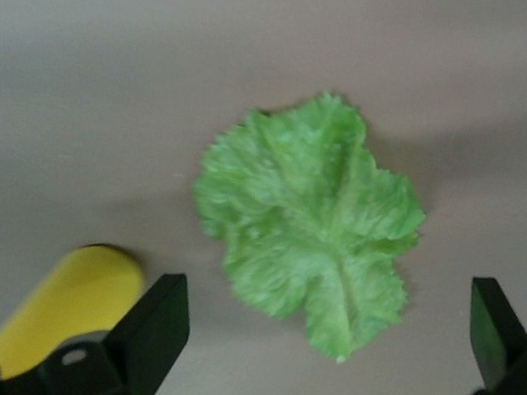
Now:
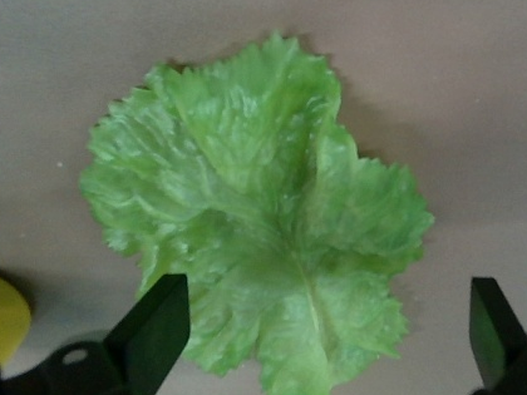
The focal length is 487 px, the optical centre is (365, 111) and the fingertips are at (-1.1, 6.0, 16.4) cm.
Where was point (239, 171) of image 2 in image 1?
[301, 178]
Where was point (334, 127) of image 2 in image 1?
[361, 150]
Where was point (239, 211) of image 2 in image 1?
[296, 207]
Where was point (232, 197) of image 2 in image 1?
[293, 198]
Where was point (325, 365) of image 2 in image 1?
[347, 329]
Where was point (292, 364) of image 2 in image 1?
[326, 322]
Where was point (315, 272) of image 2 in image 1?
[344, 254]
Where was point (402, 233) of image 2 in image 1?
[403, 223]
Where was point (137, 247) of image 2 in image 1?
[223, 234]
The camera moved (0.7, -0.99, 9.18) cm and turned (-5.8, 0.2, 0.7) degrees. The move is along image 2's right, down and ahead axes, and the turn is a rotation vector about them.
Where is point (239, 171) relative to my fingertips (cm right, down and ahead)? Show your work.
Same point in image 1: (301, 178)
Lens distortion: small
Without the rotation = (301, 178) rotated by (5.8, -0.2, -0.7) degrees = (300, 129)
Disparity in x = 300 − 239 = 61 px
Pixels from centre = 300 − 365 = -65 px
Depth = (focal length × move right − pixels from centre × move ahead) / disparity = (487 × 0.7 − (-65) × 9.18) / 61 = (340.9 − (-596.7)) / 61 = 937.6 / 61 = 15.4 cm
Right of the camera = (x − centre x) × depth / focal length = (239 − 365) × 15.4 / 487 = -4.0 cm
Down from the camera = (y − centre y) × depth / focal length = (171 − 111) × 15.4 / 487 = 1.9 cm
Offset = (right, down, depth) − fingertips = (-4.0, 1.9, 15.4) − (-1.1, 6.0, 16.4) = (-2.9, -4.1, -1.0) cm
Between the fingers? no
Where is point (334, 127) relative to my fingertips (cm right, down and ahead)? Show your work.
Same point in image 1: (361, 150)
Lens distortion: small
Without the rotation = (361, 150) rotated by (5.8, -0.2, -0.7) degrees = (359, 101)
Disparity in y = 101 − 127 = -26 px
Pixels from centre = 101 − 111 = -10 px
Depth = (focal length × move down − pixels from centre × move ahead) / disparity = (487 × (-0.99) − (-10) × 9.18) / (-26) = (-482.13 − (-91.8)) / (-26) = -390.33 / (-26) = 15.0 cm
Right of the camera = (x − centre x) × depth / focal length = (334 − 365) × 15.0 / 487 = -1.0 cm
Down from the camera = (y − centre y) × depth / focal length = (127 − 111) × 15.0 / 487 = 0.5 cm
Offset = (right, down, depth) − fingertips = (-1.0, 0.5, 15.0) − (-1.1, 6.0, 16.4) = (0.1, -5.5, -1.4) cm
Between the fingers? no
